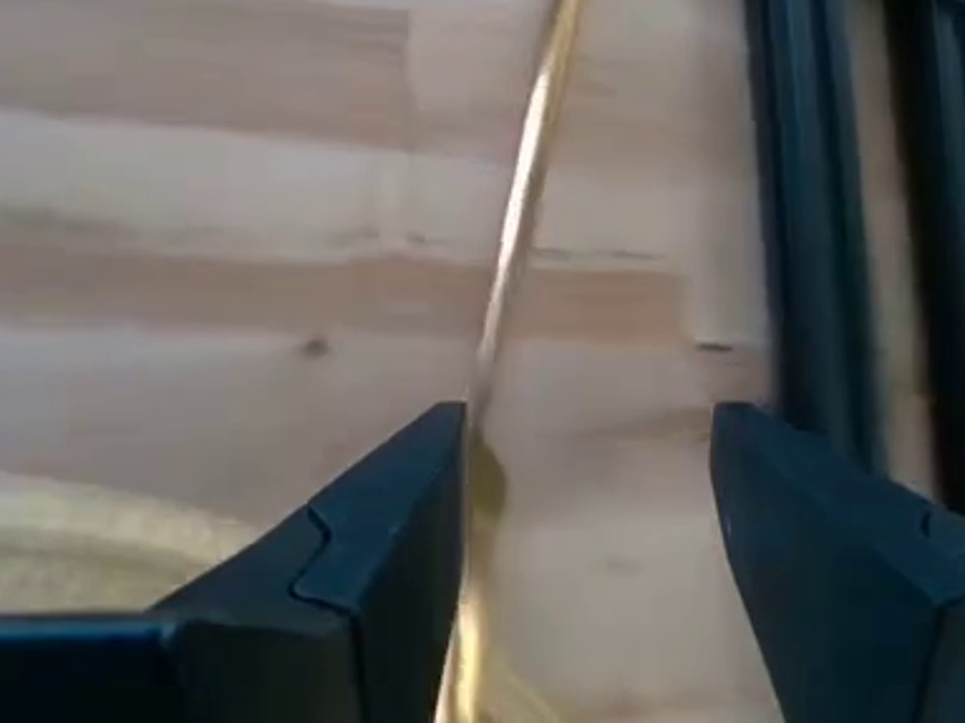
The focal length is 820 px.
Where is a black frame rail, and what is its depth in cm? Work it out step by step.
Position in the image: (812, 142)
Edge pixels: (762, 158), (857, 150)
Span in the image = √((857 − 762)² + (158 − 150)²) = 95 px
True span ≈ 2.7 cm
Depth = focal length × true span / span in the image = 820 × 2.7 / 95 = 23.3 cm
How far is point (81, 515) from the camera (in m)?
0.166
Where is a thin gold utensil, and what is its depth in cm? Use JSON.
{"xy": [532, 170], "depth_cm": 21.7}
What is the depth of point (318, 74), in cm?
20.3
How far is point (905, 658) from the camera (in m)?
0.063
